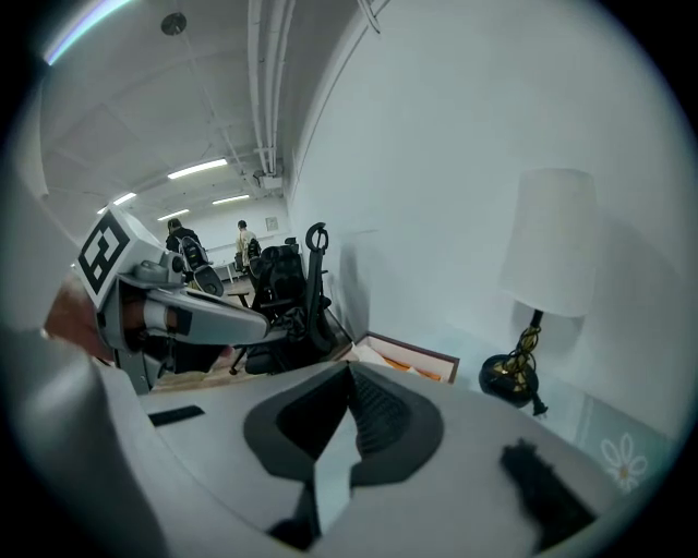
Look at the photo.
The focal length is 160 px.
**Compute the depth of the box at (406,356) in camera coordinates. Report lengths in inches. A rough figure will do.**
12 inches

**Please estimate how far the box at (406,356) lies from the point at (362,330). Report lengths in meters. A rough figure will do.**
0.97 meters

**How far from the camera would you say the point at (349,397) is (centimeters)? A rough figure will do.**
10 centimeters

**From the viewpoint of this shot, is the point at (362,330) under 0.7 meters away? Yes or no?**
no

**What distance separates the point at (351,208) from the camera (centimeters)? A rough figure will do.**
99 centimeters

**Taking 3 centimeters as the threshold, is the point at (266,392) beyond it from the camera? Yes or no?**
yes

